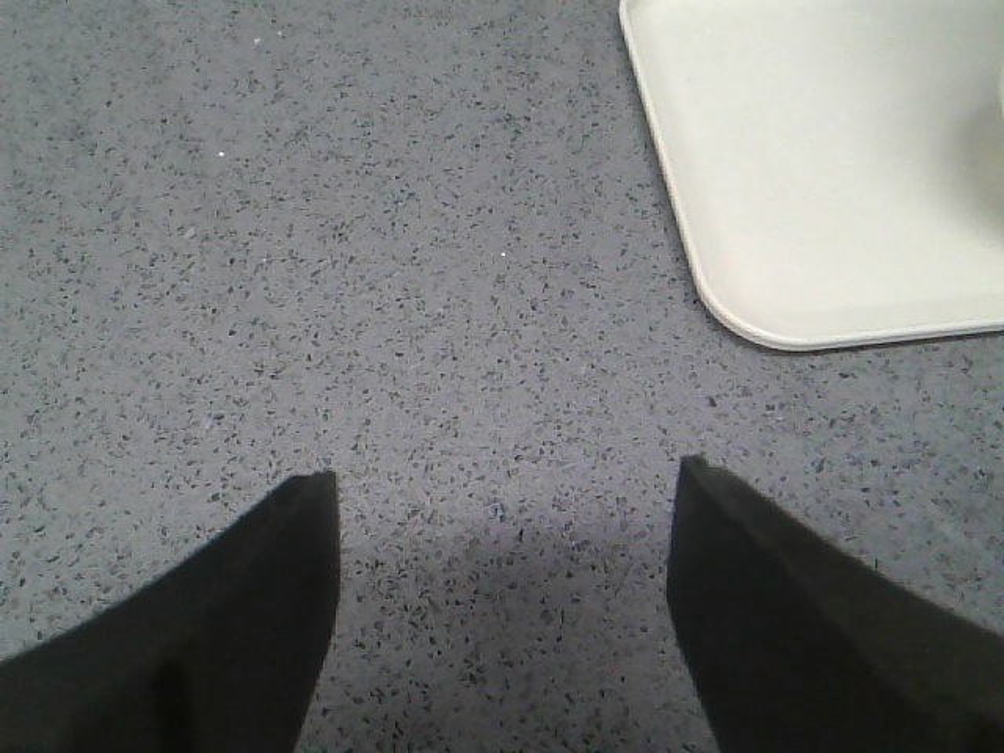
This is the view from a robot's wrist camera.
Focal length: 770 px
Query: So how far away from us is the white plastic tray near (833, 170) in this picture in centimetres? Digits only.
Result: 33.0
